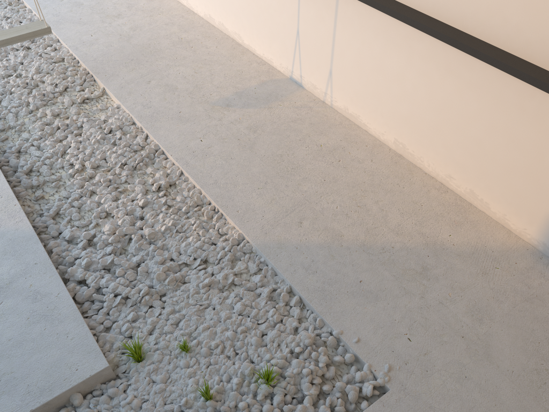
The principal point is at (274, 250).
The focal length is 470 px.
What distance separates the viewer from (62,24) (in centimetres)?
386

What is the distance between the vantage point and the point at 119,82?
10.7ft

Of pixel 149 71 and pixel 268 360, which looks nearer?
pixel 268 360

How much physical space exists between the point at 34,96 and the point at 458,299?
9.77 ft

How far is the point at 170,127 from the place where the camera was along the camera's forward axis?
293 centimetres

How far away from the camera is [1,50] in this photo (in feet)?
11.9

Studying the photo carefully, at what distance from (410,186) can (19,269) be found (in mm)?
1992

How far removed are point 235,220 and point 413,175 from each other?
1.03 metres

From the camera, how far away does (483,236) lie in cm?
233

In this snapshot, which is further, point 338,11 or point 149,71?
point 149,71

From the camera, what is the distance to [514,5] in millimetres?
1826

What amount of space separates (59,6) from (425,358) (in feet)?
13.6

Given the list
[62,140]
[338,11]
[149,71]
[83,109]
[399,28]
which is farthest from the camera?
[149,71]

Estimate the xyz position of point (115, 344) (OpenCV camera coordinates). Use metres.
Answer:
(-0.67, 0.39, 1.97)

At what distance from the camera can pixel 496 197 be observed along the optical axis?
234cm

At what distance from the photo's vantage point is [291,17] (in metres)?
2.98

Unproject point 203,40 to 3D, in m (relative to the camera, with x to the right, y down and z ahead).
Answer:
(-0.55, -1.63, 3.67)

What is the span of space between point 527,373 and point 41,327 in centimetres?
197

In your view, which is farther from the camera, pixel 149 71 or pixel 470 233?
pixel 149 71

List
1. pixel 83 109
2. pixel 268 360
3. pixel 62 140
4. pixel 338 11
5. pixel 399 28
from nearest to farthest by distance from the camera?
pixel 268 360 → pixel 399 28 → pixel 338 11 → pixel 62 140 → pixel 83 109

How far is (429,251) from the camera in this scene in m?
2.27

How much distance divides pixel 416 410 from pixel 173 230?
1.41m

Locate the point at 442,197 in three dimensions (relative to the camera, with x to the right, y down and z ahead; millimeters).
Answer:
(894, -285, 2519)
